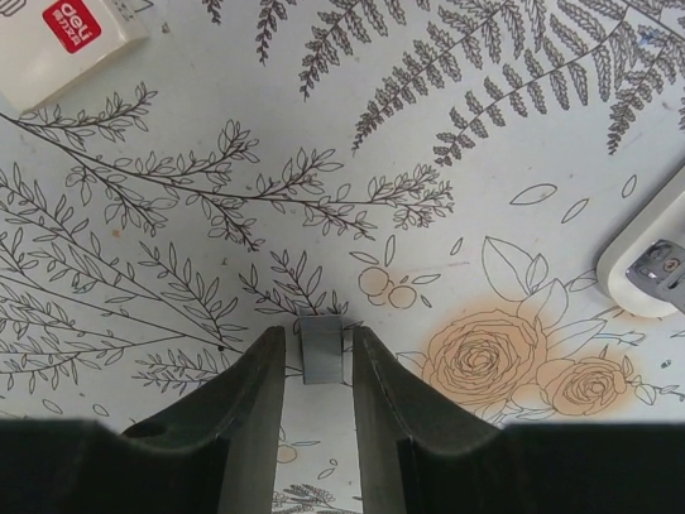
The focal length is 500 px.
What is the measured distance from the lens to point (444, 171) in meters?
0.131

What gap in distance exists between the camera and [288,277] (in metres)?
0.142

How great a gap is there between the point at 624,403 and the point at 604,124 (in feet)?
0.339

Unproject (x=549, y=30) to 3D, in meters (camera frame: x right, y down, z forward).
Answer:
(0.048, -0.052, 0.117)

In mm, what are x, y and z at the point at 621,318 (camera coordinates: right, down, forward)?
(88, 20, 158)

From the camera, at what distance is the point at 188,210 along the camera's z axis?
130 mm

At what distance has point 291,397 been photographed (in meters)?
0.163

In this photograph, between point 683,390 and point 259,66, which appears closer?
point 259,66

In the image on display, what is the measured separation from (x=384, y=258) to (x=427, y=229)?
0.014 meters

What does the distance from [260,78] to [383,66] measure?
29 millimetres

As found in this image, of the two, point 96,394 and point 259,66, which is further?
point 96,394

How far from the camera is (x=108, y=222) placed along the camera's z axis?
13.0cm

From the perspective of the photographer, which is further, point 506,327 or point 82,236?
point 506,327

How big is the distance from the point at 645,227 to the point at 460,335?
0.192 feet

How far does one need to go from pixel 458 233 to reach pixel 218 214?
66 mm

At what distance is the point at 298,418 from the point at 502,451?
5.55 inches

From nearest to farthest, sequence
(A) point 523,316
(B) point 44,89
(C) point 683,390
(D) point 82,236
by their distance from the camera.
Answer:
1. (B) point 44,89
2. (D) point 82,236
3. (A) point 523,316
4. (C) point 683,390

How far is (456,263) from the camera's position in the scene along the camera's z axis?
144mm

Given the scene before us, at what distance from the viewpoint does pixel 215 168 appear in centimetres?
12.6

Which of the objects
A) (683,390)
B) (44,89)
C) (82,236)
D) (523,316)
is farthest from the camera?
(683,390)

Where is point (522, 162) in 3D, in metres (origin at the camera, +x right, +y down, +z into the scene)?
(0.047, -0.025, 0.132)

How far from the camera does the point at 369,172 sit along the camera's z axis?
0.130 metres

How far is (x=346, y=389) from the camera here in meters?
0.164
